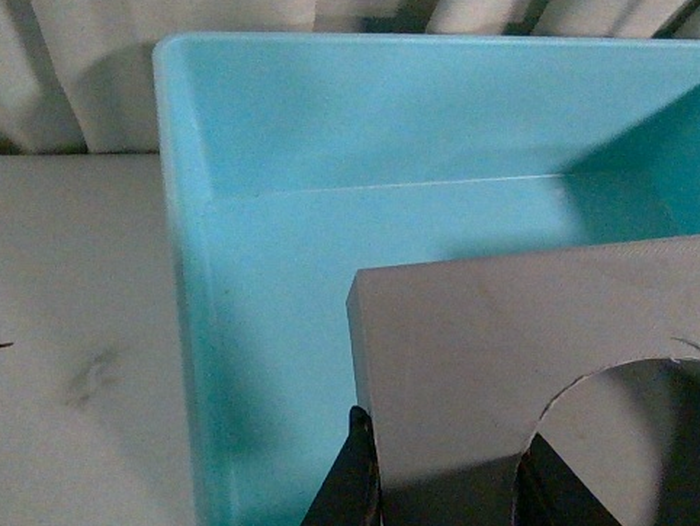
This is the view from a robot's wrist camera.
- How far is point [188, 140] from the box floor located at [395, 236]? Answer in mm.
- About 124 millimeters.
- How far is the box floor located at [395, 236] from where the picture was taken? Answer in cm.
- About 32.3 centimeters.
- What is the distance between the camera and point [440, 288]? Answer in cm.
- About 8.8 centimeters.
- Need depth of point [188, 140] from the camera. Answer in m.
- About 0.248 meters.
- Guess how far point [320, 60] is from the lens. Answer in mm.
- About 256 millimeters.
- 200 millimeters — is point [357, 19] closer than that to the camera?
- No.
